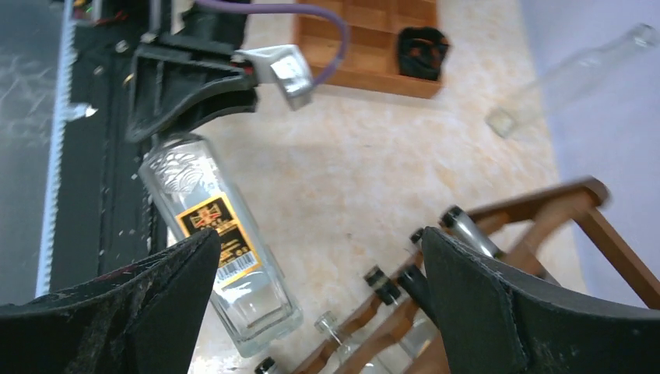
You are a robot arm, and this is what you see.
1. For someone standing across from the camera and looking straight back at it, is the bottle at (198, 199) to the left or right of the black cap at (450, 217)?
right
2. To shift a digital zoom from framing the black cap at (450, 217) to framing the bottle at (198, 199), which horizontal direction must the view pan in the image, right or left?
left
